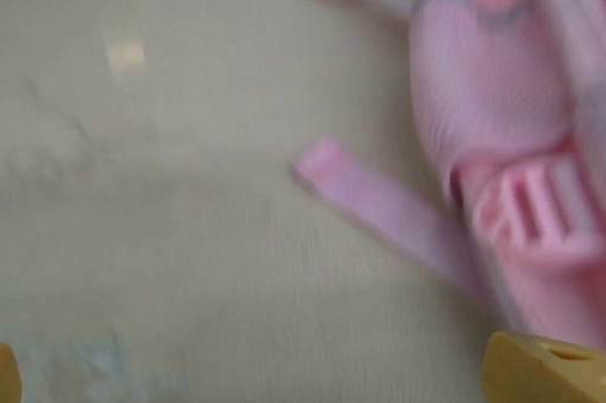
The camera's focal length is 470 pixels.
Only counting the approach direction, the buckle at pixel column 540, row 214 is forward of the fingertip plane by 50 millimeters.
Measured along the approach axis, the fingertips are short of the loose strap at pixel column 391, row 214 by 97 millimeters.
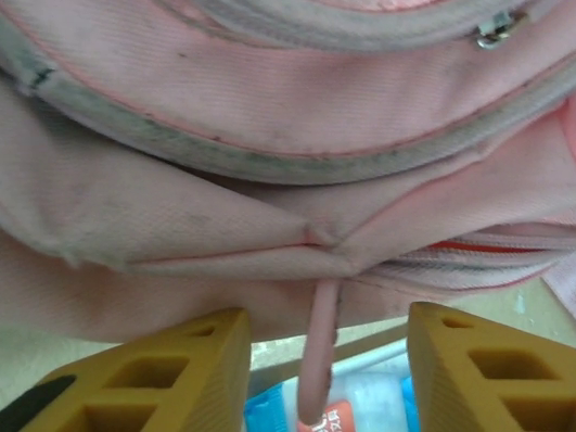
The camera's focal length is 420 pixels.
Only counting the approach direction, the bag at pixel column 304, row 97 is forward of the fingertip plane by 5 millimeters.
